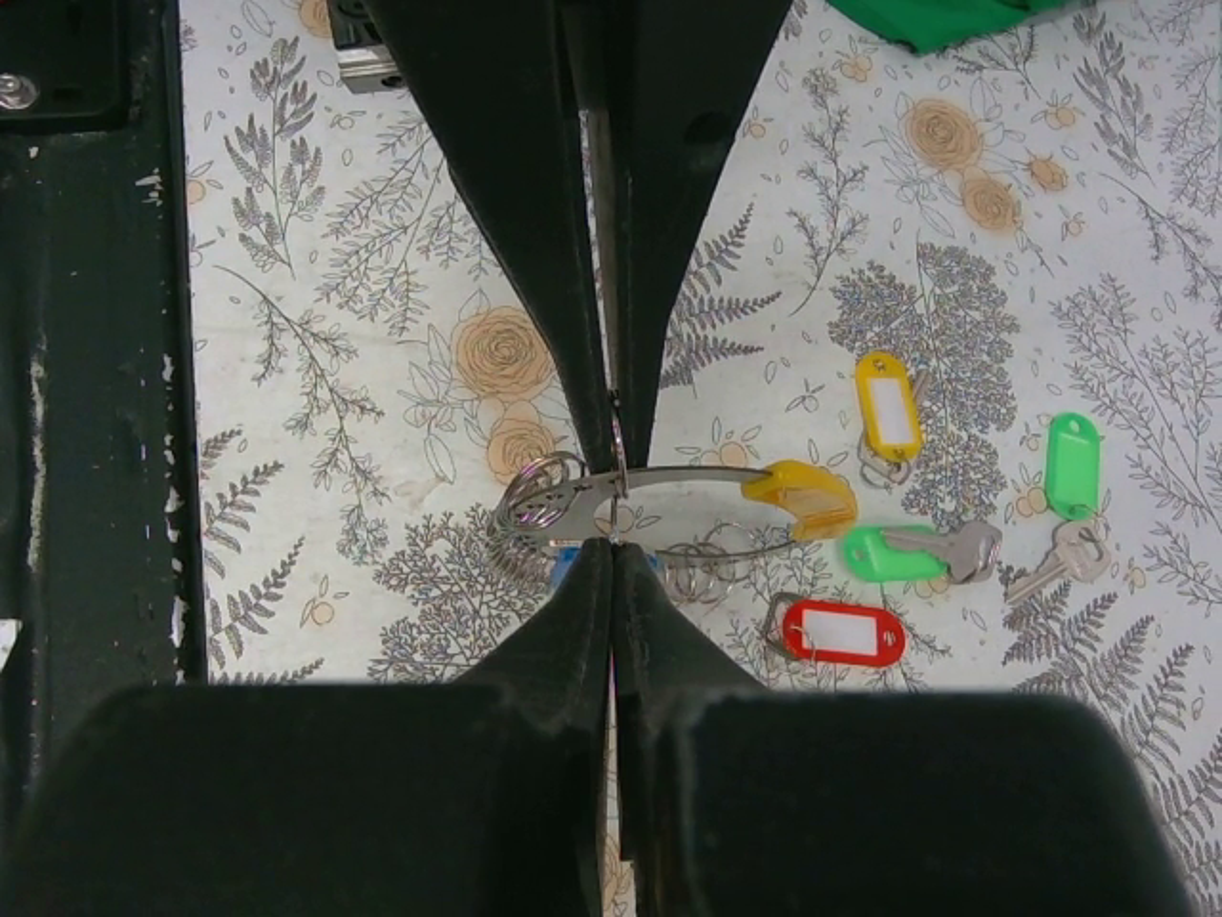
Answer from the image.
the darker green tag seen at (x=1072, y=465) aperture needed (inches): 1
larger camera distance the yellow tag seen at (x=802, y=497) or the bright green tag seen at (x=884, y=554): bright green tag
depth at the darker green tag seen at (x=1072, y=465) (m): 0.31
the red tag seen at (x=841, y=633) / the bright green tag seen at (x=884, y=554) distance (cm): 3
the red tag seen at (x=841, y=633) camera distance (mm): 278
